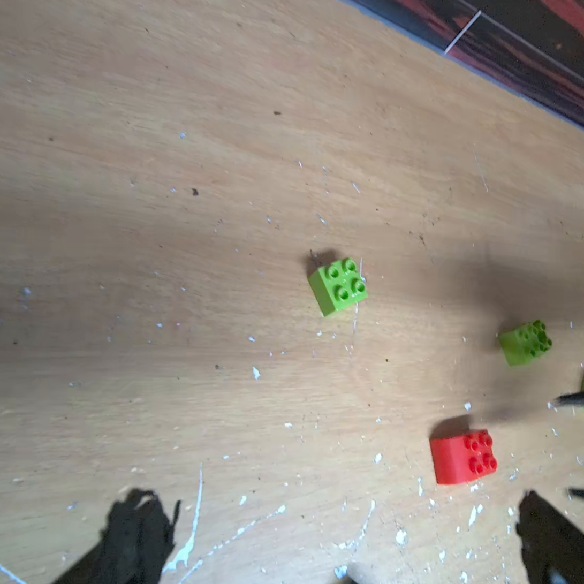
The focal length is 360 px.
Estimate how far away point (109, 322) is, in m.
0.206
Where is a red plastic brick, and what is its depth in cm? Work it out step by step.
Position in the image: (461, 455)
Edges: (433, 464), (492, 453)
Size in pixels = √((492 - 433)² + (464 - 453)²) = 60 px
Physical size ≈ 4.9 cm
Depth = focal length · physical size / size in pixels = 360 · 4.9 / 60 = 29.4 cm
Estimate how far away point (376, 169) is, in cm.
33.9
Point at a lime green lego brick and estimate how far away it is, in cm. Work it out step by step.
Position in the image: (336, 283)
Edges: (315, 295), (360, 276)
Size in pixels = √((360 - 315)² + (295 - 276)²) = 49 px
Physical size ≈ 3.7 cm
Depth = focal length · physical size / size in pixels = 360 · 3.7 / 49 = 27.2 cm
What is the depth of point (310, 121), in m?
0.315
